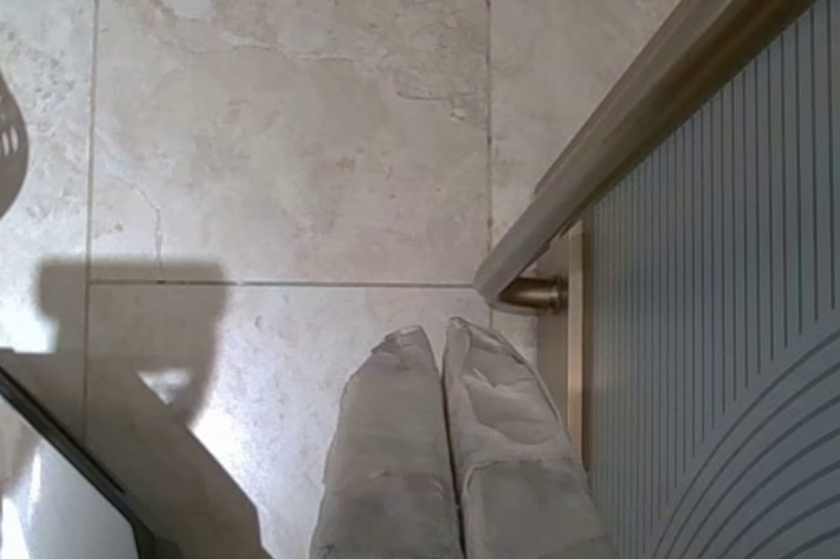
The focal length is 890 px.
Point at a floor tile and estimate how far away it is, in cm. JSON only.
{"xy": [289, 47], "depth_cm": 74.2}
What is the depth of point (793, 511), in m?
0.345
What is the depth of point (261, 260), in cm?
73.1
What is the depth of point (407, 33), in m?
0.746
